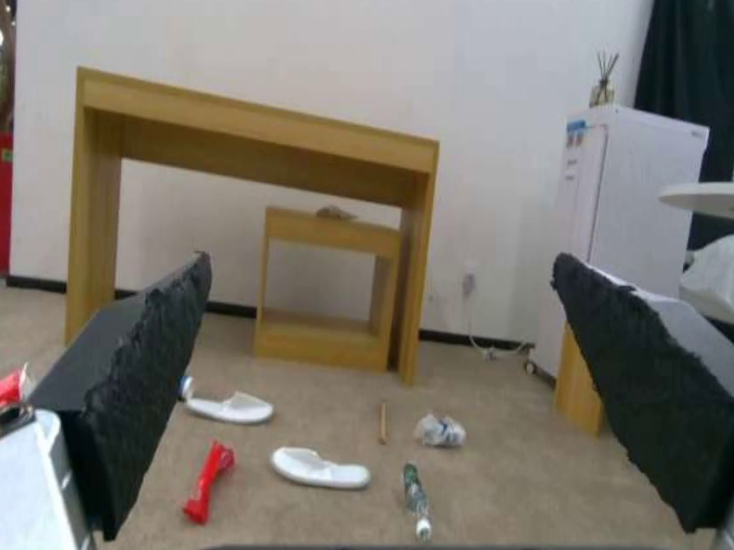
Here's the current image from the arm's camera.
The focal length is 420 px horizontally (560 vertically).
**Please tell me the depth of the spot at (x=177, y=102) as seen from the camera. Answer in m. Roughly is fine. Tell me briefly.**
It's about 1.5m away.

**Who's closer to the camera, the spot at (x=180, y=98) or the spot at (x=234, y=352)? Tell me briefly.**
That's the spot at (x=180, y=98).

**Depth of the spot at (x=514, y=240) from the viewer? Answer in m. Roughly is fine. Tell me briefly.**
The depth is 2.5m.

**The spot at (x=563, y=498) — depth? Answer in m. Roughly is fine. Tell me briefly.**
I'd estimate 1.2m.

